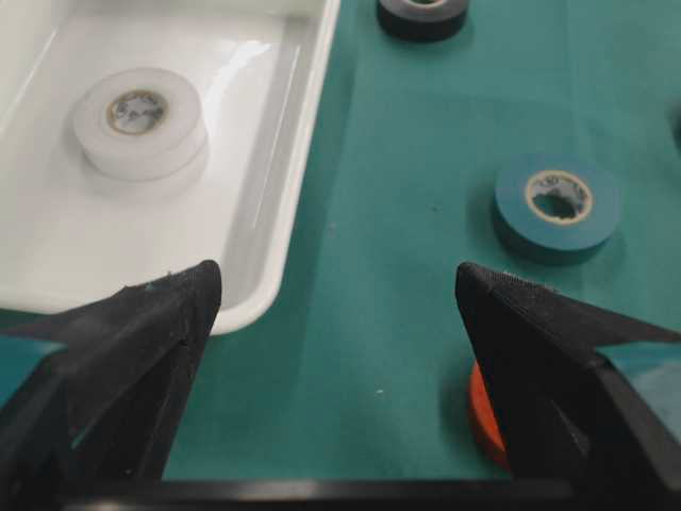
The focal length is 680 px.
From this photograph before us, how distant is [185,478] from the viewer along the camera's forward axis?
0.320m

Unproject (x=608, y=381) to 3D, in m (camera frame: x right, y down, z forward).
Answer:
(0.038, 0.018, 0.092)

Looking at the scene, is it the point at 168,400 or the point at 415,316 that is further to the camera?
the point at 415,316

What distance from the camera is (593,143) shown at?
43.0cm

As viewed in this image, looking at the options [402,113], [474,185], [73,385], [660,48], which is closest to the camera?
[73,385]

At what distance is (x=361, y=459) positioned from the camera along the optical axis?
324mm

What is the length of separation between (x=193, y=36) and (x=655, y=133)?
1.045 feet

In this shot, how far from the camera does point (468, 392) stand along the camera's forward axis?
329 mm

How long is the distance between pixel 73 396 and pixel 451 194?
13.35 inches

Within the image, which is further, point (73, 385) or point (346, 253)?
point (346, 253)

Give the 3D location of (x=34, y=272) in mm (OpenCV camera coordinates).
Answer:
(-164, 12, 375)

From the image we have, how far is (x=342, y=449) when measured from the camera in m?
0.327

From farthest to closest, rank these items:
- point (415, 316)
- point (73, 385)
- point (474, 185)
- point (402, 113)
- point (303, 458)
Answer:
1. point (402, 113)
2. point (474, 185)
3. point (415, 316)
4. point (303, 458)
5. point (73, 385)

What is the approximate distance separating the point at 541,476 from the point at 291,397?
229 millimetres

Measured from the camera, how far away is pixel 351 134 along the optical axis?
17.02 inches

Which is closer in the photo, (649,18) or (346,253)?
(346,253)

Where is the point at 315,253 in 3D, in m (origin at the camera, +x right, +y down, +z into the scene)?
(-0.008, 0.002, 0.385)

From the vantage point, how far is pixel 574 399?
0.337 feet

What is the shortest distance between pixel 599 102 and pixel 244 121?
235 millimetres

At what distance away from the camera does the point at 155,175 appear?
0.404m

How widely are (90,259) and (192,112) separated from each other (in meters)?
0.106

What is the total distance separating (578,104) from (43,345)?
0.419 m

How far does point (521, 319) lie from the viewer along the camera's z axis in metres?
0.122
